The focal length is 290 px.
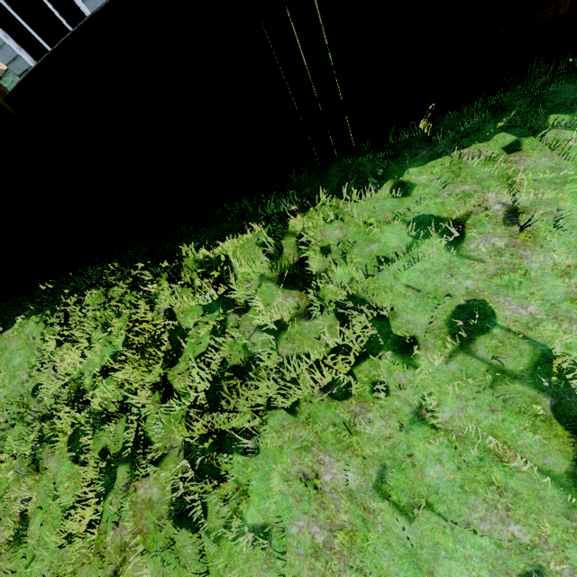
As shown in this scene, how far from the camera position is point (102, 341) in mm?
3762

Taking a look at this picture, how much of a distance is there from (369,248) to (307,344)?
108 cm

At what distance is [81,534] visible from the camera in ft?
8.95

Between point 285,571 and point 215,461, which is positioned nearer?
point 285,571

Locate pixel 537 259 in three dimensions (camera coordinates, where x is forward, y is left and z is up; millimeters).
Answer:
(2133, -1843, 217)

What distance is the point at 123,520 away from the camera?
2607 mm

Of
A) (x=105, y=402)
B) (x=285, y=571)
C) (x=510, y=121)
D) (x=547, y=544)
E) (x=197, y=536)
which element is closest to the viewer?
(x=547, y=544)

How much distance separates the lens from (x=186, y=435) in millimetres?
2682

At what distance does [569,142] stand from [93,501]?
5302 millimetres

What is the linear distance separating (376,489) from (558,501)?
0.99 metres

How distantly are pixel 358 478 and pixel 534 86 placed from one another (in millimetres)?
3737

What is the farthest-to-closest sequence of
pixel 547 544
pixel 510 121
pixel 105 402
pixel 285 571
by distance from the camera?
1. pixel 105 402
2. pixel 510 121
3. pixel 285 571
4. pixel 547 544

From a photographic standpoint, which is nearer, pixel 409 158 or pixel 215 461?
pixel 215 461

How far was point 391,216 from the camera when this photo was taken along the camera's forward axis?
9.14ft

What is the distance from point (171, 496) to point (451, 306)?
2748 millimetres

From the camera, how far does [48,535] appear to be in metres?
2.77

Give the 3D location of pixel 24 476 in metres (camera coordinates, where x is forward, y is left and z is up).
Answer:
(3.34, 3.05, -2.17)

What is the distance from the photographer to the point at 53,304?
459cm

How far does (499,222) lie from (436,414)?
1618 millimetres

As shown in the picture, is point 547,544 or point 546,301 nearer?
point 547,544

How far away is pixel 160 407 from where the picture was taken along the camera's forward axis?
296 centimetres

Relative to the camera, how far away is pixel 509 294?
2111mm

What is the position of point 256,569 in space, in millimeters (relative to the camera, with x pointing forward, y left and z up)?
(2043, 227, -1989)
